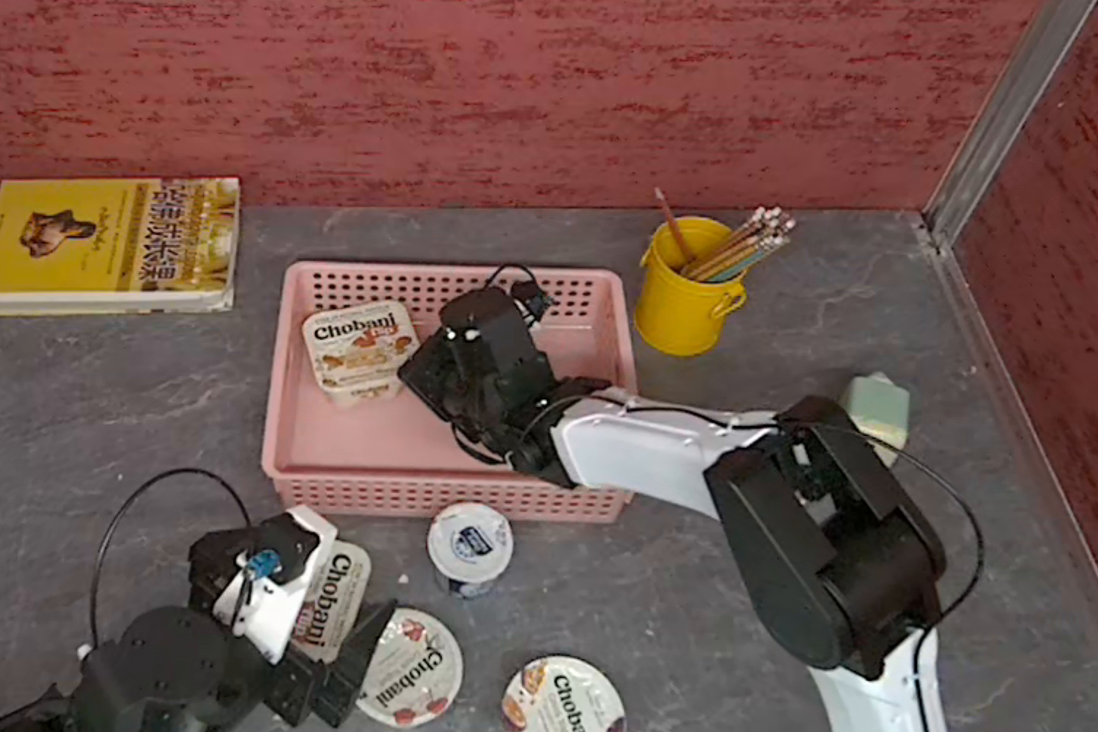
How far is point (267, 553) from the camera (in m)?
0.611
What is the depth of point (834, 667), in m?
0.571
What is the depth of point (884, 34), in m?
1.081
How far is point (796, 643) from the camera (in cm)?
58.9
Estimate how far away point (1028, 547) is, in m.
0.976
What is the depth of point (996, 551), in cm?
97.4
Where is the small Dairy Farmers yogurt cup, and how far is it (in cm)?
(470, 543), 90.4 cm
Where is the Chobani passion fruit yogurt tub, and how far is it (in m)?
(565, 716), 0.816 m
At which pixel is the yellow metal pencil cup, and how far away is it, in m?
(681, 314), 1.061 m
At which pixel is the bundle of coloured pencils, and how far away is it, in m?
(763, 232), 0.992 m
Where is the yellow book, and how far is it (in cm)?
(45, 247), 115.0 cm
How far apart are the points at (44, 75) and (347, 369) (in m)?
0.457
